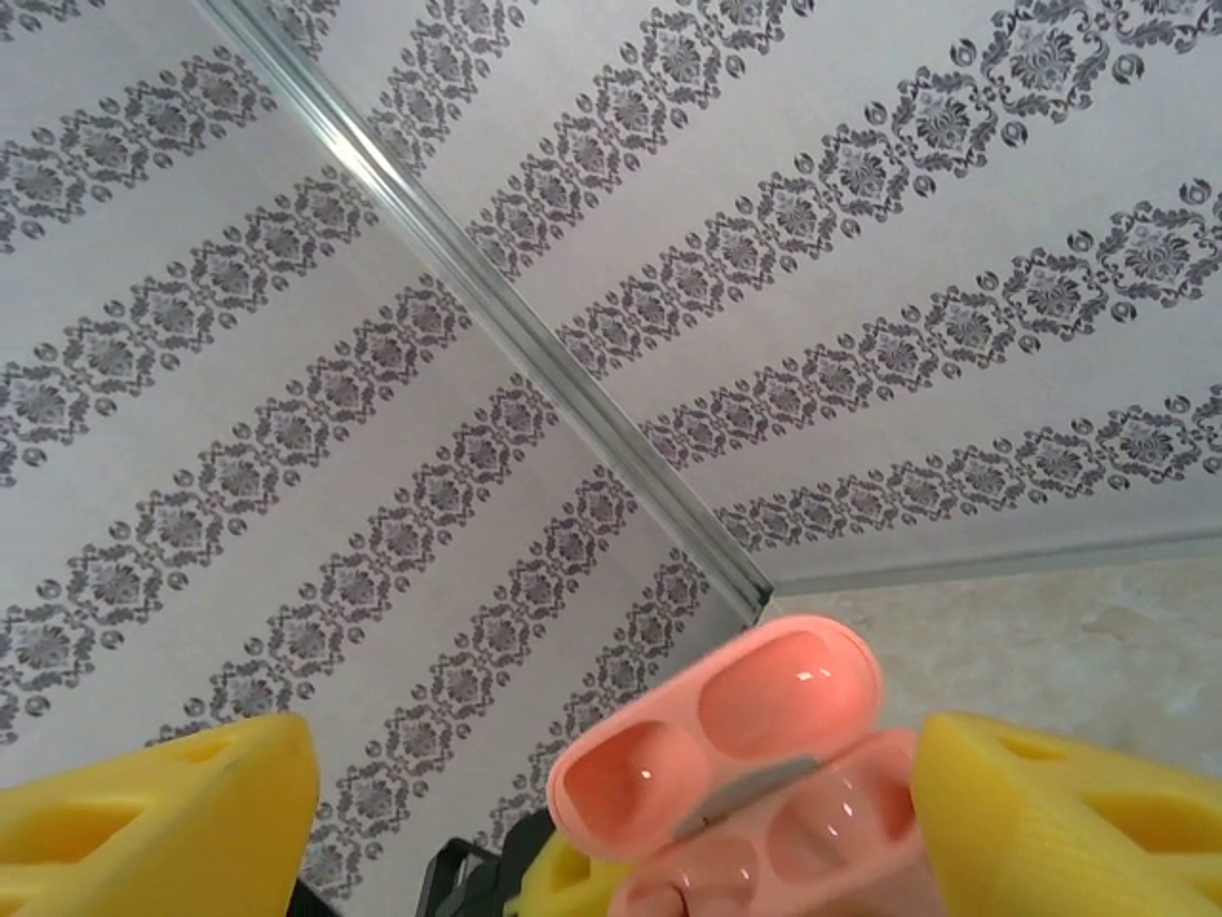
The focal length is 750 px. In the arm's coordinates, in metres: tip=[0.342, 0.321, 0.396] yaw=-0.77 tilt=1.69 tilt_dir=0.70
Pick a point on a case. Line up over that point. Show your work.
Case: pixel (745, 746)
Spot straight below the gripper: below the image
Gap right in the image: about 0.005 m
Gap up in the image: about 0.023 m
Image right, in the arm's axes = (cos(yaw), sin(yaw)) = (cos(-0.77), sin(-0.77)) = (0.718, -0.696)
Image up, in the arm's axes = (-sin(yaw), cos(yaw)) = (0.696, 0.718)
Move = gap right * image right + gap up * image up = 0.005 * (0.718, -0.696) + 0.023 * (0.696, 0.718) = (0.020, 0.013) m
Goal = tip + move = (0.342, 0.321) + (0.020, 0.013) = (0.362, 0.334) m
Distance to move = sqrt(0.020^2 + 0.013^2) = 0.024 m
Already lined up (within 0.02 m)? 0.024 >= 0.02, so no
